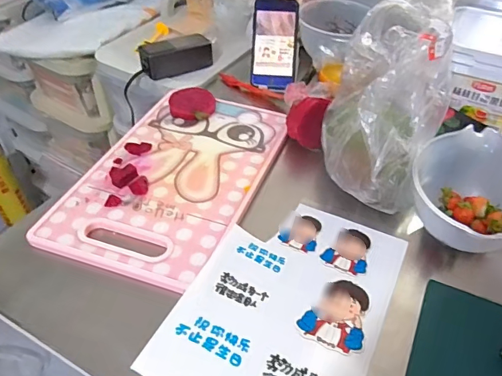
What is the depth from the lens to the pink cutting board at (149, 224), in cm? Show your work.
Edge pixels: (27, 239), (284, 119)
True size across the view ≈ 39.6 cm
Size in the image = √((284 - 27)² + (239 - 119)²) = 284 px
Focal length ≈ 430 px
Distance from the camera = focal length × true size / size in the image = 430 × 39.6 / 284 = 60.0 cm
